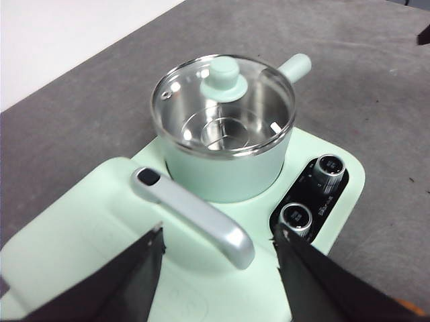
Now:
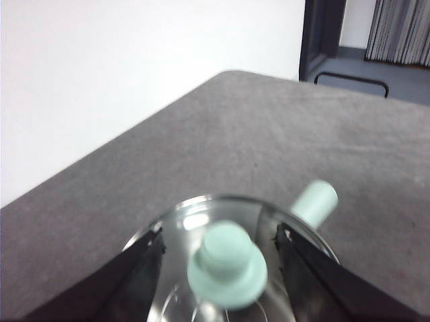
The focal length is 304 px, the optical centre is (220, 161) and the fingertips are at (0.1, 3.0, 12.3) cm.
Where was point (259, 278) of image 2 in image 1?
[241, 90]
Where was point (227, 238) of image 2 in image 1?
[225, 64]
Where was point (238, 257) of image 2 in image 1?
[230, 73]
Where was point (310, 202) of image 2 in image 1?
[291, 66]
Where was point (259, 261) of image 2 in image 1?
[243, 82]
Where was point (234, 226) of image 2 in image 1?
[231, 58]
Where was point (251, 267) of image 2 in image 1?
[238, 83]
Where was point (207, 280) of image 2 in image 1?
[211, 89]
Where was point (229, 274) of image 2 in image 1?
[225, 84]
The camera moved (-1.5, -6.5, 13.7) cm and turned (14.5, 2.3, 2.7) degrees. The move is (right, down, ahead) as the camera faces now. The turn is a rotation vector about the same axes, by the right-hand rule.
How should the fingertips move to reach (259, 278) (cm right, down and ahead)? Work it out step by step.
Match in image 1: (241, 90)
Lens distortion: small
Corrected for the turn = (241, 90) rotated by (-14.5, -2.3, -2.7) degrees = (227, 168)
Parallax in y = 168 - 278 = -110 px
Pixels from centre = 168 - 161 = 7 px
Depth = (focal length · move down - pixels from centre · move ahead) / parallax = (304 · (-6.5) - 7 · 13.7) / (-110) = (-1976 - 95.9) / (-110) = -2071.9 / (-110) = 18.8 cm
Right of the camera = (x - centre x) · depth / focal length = (259 - 220) · 18.8 / 304 = 2.4 cm
Down from the camera = (y - centre y) · depth / focal length = (278 - 161) · 18.8 / 304 = 7.2 cm
Offset = (right, down, depth) - fingertips = (2.4, 7.2, 18.8) - (0.1, 3.0, 12.3) = (2.3, 4.2, 6.5) cm
Between the fingers? no
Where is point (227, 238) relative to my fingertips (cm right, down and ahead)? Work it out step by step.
Match in image 1: (225, 64)
Lens distortion: small
Corrected for the turn = (225, 64) rotated by (-14.5, -2.3, -2.7) degrees = (210, 144)
Parallax in y = 144 - 238 = -94 px
Pixels from centre = 144 - 161 = -17 px
Depth = (focal length · move down - pixels from centre · move ahead) / parallax = (304 · (-6.5) - (-17) · 13.7) / (-94) = (-1976 - (-232.9)) / (-94) = -1743.1 / (-94) = 18.5 cm
Right of the camera = (x - centre x) · depth / focal length = (227 - 220) · 18.5 / 304 = 0.4 cm
Down from the camera = (y - centre y) · depth / focal length = (238 - 161) · 18.5 / 304 = 4.7 cm
Offset = (right, down, depth) - fingertips = (0.4, 4.7, 18.5) - (0.1, 3.0, 12.3) = (0.3, 1.7, 6.2) cm
Between the fingers? no
